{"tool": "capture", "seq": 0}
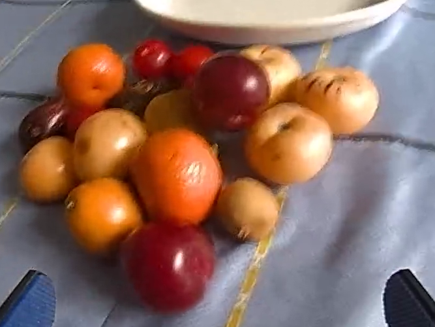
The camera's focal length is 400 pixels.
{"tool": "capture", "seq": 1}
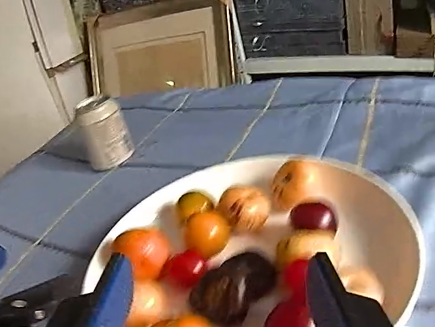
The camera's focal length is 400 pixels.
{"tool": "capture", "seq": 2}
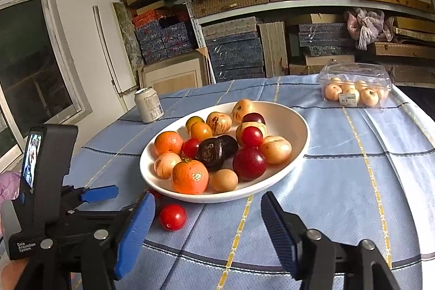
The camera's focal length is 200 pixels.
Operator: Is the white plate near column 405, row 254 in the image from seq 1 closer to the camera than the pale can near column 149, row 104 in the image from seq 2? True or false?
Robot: True
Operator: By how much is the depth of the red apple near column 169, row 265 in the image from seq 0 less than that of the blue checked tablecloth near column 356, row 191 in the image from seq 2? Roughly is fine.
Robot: 3cm
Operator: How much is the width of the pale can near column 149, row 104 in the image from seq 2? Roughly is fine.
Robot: Approx. 7cm
